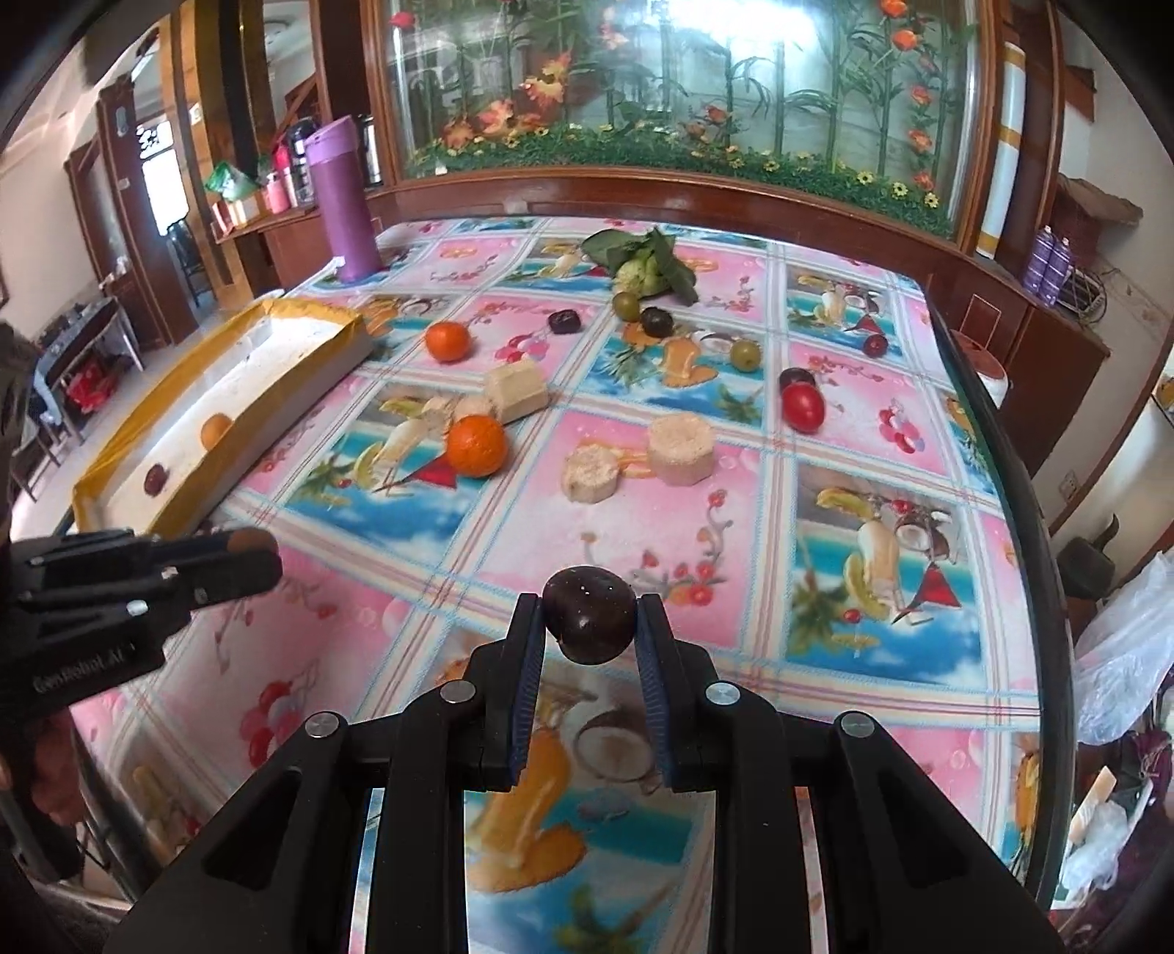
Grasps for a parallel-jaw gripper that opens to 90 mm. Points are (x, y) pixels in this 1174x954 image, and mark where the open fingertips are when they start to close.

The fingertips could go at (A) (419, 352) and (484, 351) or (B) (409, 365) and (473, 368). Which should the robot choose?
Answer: A

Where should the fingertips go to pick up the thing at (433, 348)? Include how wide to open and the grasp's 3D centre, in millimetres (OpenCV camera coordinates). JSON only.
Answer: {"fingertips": [[423, 371], [473, 334]], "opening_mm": 57, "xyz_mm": [-102, -105, 322]}

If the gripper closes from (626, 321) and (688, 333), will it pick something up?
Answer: Yes

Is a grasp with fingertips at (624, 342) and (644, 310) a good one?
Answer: No

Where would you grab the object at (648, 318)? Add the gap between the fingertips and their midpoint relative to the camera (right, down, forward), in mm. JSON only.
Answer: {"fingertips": [[621, 328], [690, 329]], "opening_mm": 56, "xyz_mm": [58, -128, 339]}

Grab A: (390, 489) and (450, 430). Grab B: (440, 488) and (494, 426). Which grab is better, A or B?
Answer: B

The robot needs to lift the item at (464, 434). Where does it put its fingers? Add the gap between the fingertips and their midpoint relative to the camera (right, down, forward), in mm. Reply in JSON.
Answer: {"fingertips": [[433, 473], [528, 446]], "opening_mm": 55, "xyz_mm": [-57, -17, 244]}

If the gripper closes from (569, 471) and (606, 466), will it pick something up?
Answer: No

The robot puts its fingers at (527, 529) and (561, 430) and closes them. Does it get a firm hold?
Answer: No

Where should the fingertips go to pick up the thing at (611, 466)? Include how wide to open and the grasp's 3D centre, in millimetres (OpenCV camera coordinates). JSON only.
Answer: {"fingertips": [[554, 480], [627, 481]], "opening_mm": 39, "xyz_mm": [4, -5, 236]}

